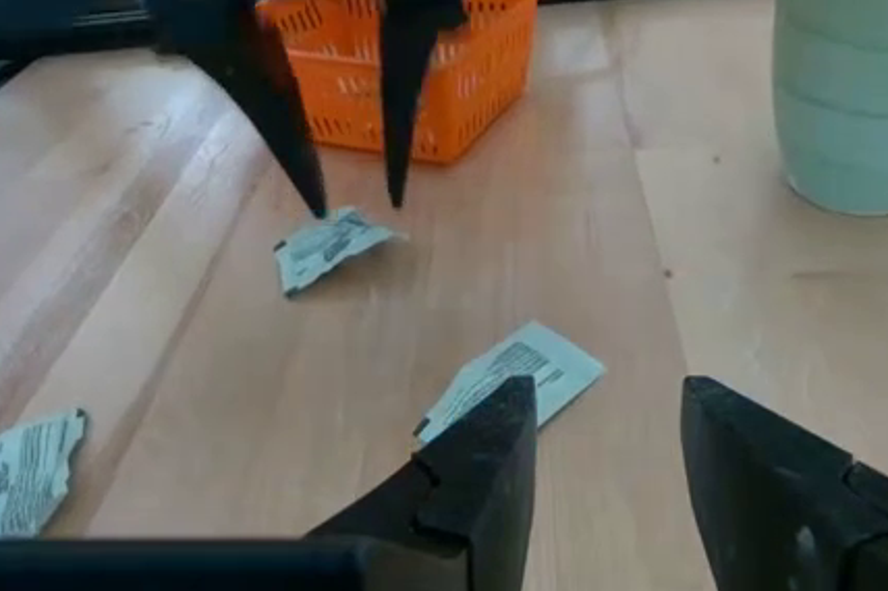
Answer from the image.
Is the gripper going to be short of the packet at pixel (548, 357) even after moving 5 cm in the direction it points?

yes

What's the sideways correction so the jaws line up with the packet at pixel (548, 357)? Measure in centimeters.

left: 0.8

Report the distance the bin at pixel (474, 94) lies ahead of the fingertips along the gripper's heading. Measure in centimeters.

23.9

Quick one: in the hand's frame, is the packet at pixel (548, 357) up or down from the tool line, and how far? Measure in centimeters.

down: 4.7

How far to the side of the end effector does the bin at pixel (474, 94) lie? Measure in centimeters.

left: 4.3

